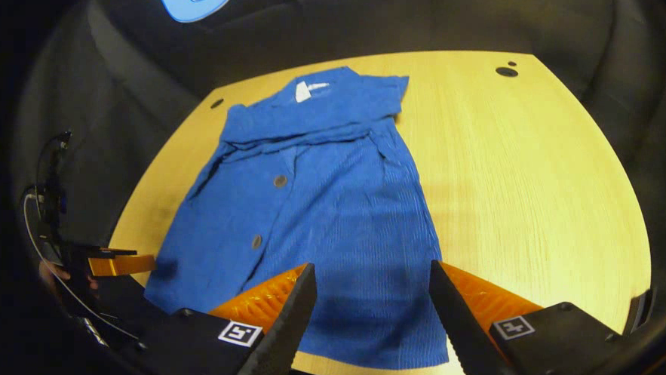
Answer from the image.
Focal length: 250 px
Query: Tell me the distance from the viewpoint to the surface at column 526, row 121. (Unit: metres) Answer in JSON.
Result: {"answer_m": 0.283}
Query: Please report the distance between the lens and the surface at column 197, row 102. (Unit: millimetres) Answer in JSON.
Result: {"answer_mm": 872}
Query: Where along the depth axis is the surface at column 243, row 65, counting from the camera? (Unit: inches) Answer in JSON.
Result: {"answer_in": 27.0}
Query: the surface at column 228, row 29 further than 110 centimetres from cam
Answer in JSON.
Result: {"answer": false}
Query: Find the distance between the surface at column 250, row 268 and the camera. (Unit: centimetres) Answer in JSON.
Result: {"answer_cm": 26.4}
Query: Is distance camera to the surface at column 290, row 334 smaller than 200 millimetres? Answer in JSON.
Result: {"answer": true}
